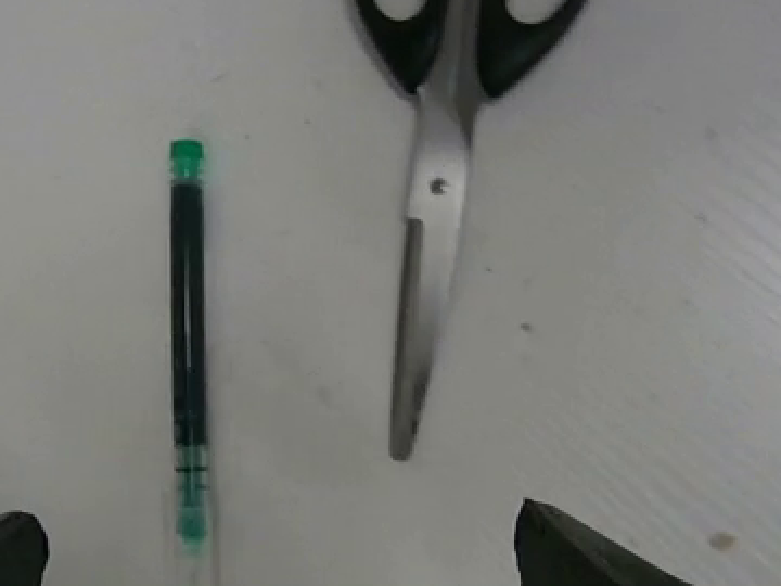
Tell me the distance from the camera to the black-handled scissors at pixel 450,64.
=> Roughly 219 millimetres from the viewpoint.
Am I to the right of the black-handled scissors at pixel 450,64, meaning I should slide left?
=> No
